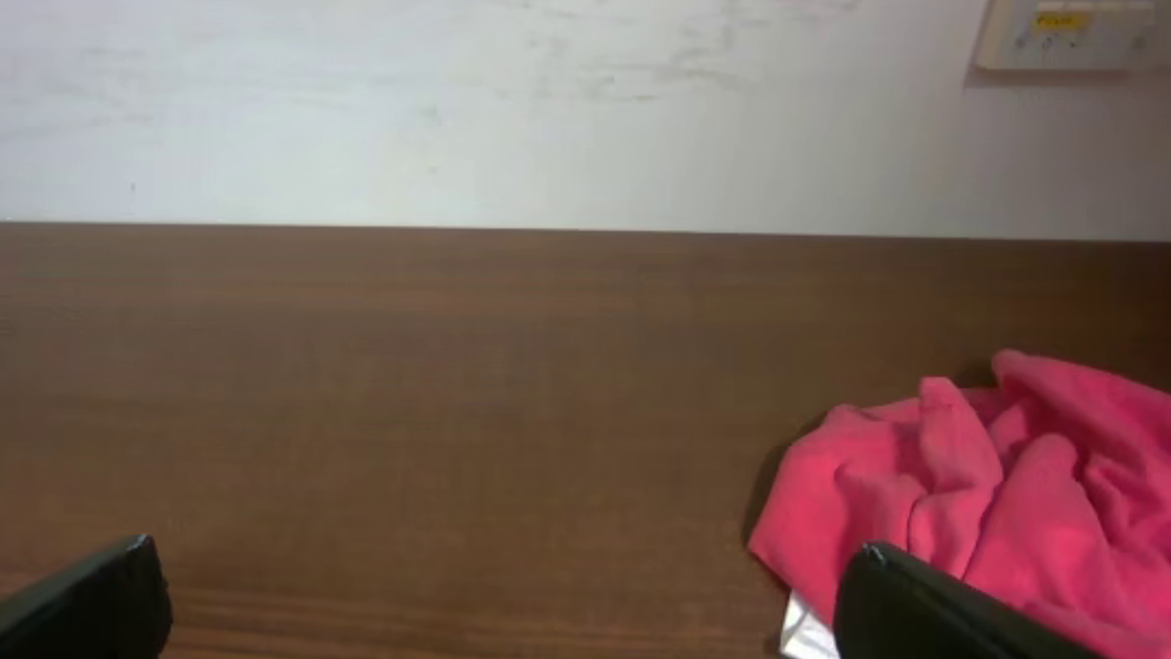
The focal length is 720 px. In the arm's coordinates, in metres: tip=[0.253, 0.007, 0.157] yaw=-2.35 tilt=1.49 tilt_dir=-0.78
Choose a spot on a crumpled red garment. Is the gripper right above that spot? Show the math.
Crumpled red garment: at (1007, 495)
Where the gripper would land: below the image
Offset right in the image ≈ 0.205 m
Offset up in the image ≈ 0.150 m
Image right, in the arm's axes = (cos(yaw), sin(yaw)) = (cos(-2.35), sin(-2.35)) = (-0.703, -0.711)
Image up, in the arm's axes = (-sin(yaw), cos(yaw)) = (0.711, -0.703)
Move = offset right * image right + offset up * image up = 0.205 * (-0.703, -0.711) + 0.150 * (0.711, -0.703) = (-0.037, -0.251) m
Target = tip + move = (0.253, 0.007) + (-0.037, -0.251) = (0.216, -0.244) m
Length of the move = sqrt((-0.037)^2 + (-0.251)^2) = 0.254 m
Lined up (within 0.02 m)? 0.254 >= 0.02, so no
